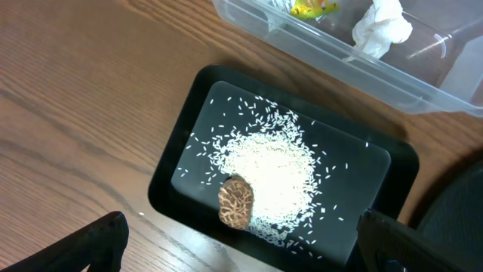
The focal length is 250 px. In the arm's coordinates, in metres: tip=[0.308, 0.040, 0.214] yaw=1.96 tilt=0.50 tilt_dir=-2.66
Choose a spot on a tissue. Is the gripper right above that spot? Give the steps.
Tissue: pixel (383, 29)
Spot straight below the gripper: (250, 170)
Offset right in the image ≈ 0.151 m
Offset up in the image ≈ 0.166 m
Image right, in the arm's axes = (cos(yaw), sin(yaw)) = (cos(1.96), sin(1.96)) = (-0.379, 0.925)
Image up, in the arm's axes = (-sin(yaw), cos(yaw)) = (-0.925, -0.379)
Move = offset right · image right + offset up · image up = 0.151 · (-0.379, 0.925) + 0.166 · (-0.925, -0.379) = (-0.211, 0.077) m
Target = tip + move = (0.308, 0.040) + (-0.211, 0.077) = (0.097, 0.117) m
Distance to move = √((-0.211)² + 0.077²) = 0.225 m
Lined up (within 0.02 m)? 0.225 ≥ 0.02, so no
